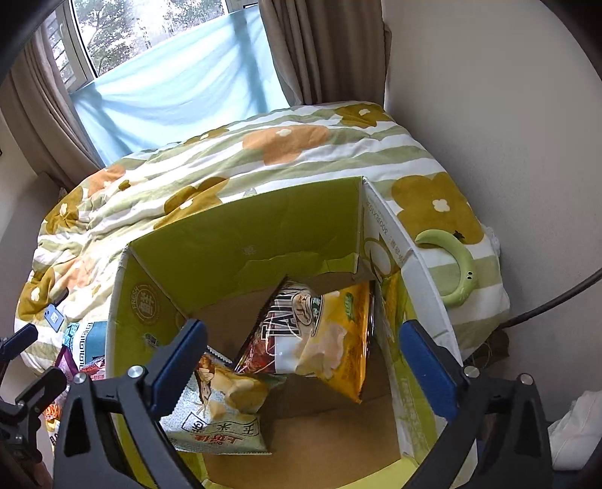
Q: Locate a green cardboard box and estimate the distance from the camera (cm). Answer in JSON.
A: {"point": [240, 233], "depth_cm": 21.2}
